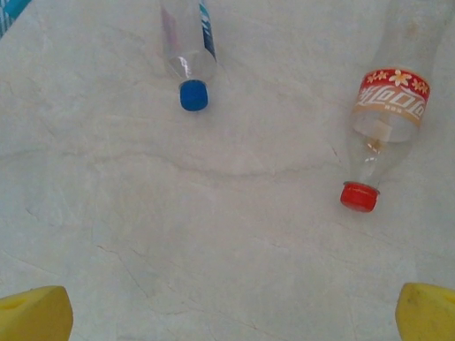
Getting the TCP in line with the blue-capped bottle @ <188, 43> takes five centimetres to the left and three centimetres up.
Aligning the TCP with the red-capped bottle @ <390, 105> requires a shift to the right.
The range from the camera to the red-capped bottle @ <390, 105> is thirty centimetres.
